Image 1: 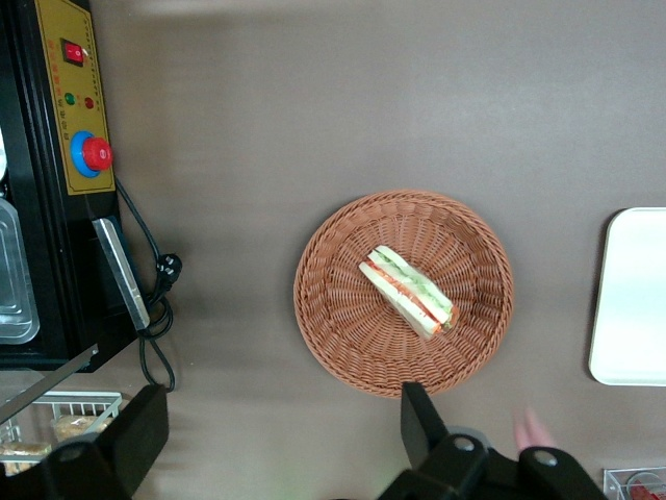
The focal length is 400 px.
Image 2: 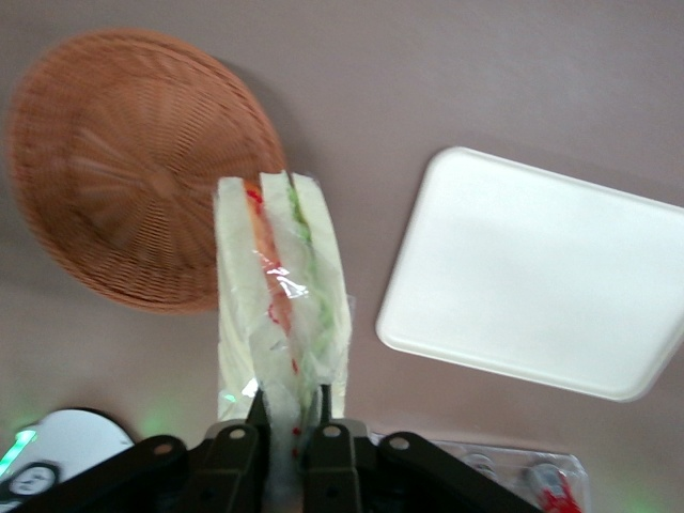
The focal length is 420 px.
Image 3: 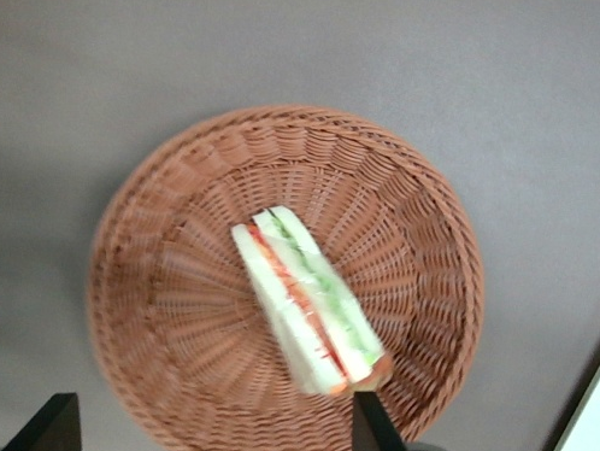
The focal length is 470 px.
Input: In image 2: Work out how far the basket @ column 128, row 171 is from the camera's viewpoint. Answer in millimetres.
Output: ~468 mm
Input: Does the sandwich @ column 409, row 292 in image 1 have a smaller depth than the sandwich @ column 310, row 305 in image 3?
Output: no
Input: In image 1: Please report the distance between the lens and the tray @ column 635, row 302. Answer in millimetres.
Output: ~581 mm
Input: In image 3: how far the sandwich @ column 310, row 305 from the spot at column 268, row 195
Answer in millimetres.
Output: ~110 mm
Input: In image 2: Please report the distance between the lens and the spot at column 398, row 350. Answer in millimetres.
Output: ~562 mm
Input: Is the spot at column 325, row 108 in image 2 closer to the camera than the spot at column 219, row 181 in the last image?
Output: no
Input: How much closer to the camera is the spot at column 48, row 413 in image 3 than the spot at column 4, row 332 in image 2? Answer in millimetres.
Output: 445 mm
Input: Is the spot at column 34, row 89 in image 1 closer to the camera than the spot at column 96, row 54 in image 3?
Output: no
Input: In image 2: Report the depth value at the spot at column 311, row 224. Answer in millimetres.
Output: ~192 mm
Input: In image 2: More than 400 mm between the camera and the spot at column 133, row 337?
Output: yes
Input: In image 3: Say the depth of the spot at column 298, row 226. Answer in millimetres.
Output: ~349 mm
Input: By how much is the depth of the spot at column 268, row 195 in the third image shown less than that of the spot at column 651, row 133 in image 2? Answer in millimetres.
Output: 77 mm
